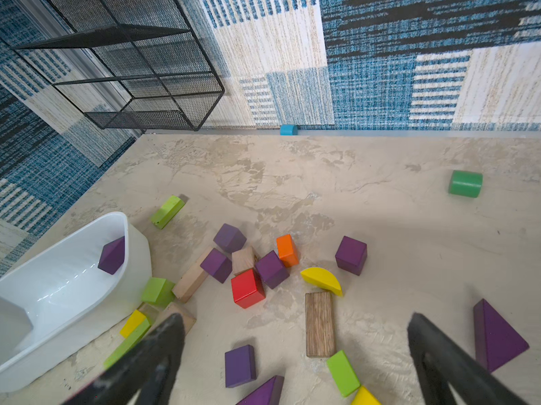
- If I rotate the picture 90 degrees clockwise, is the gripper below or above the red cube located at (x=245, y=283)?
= below
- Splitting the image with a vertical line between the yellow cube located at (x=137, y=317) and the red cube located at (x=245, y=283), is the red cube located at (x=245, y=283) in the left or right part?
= right
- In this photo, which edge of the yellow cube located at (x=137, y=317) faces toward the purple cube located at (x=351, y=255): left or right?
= right
